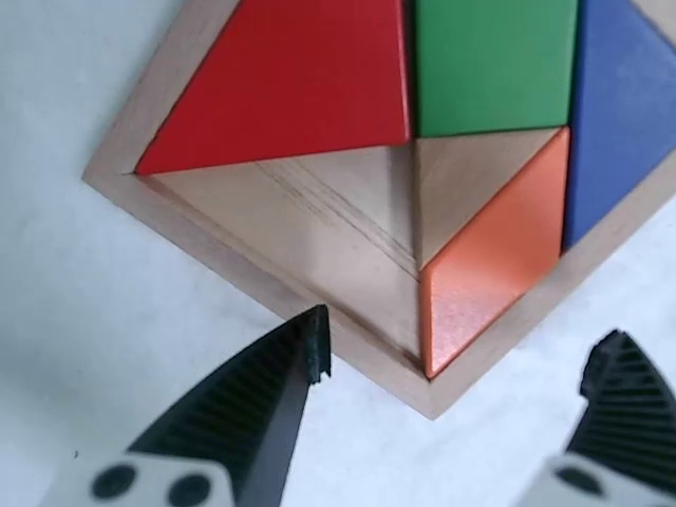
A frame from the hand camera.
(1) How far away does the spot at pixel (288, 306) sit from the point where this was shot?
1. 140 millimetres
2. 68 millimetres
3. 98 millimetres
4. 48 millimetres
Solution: 1
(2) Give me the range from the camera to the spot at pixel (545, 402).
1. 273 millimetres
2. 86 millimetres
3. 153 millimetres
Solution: 3
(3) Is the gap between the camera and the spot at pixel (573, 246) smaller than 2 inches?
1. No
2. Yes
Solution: 1
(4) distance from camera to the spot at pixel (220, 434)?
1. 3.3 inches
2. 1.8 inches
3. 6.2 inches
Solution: 1
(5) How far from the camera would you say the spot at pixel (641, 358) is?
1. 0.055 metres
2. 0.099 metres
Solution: 2
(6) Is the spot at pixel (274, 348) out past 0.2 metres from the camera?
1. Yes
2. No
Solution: 2
